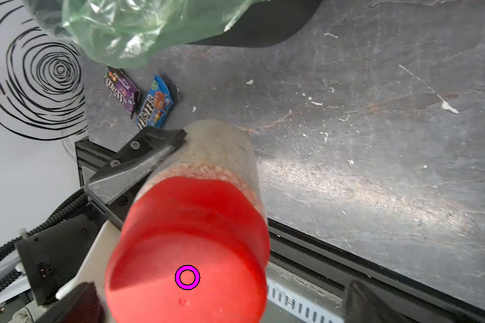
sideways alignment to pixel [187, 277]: Left: 1.3 centimetres.
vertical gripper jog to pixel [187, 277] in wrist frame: Up: 0.8 centimetres.
